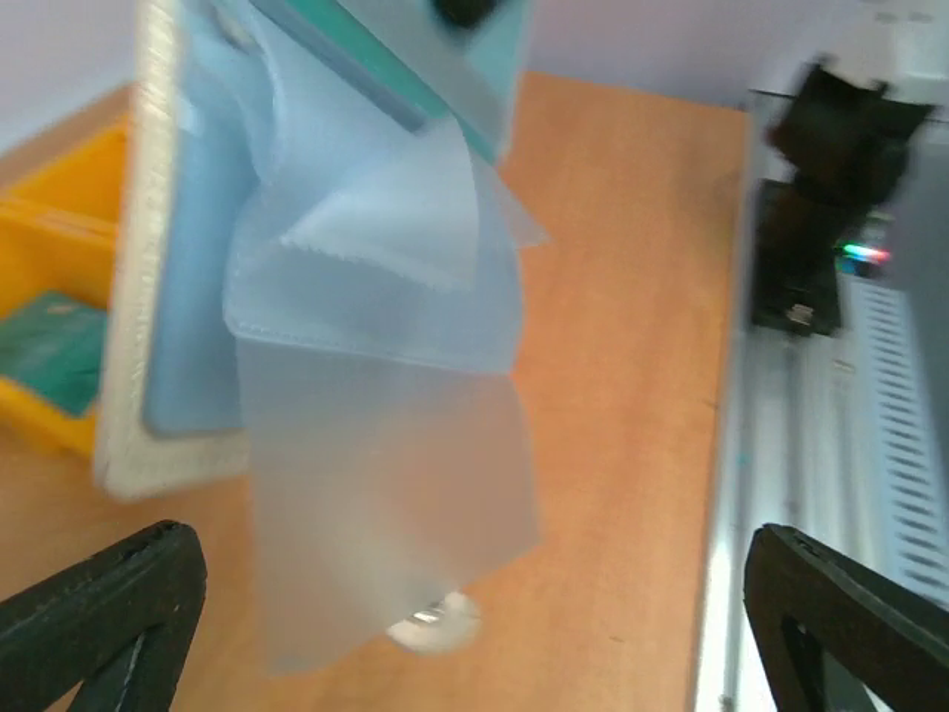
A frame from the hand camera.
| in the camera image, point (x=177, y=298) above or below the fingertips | above |
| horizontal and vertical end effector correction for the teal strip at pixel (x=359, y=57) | 2 cm to the left and 7 cm up |
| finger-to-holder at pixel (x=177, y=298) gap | 7 cm |
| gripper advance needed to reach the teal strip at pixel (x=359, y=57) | 6 cm |
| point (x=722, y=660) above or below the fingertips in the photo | below |
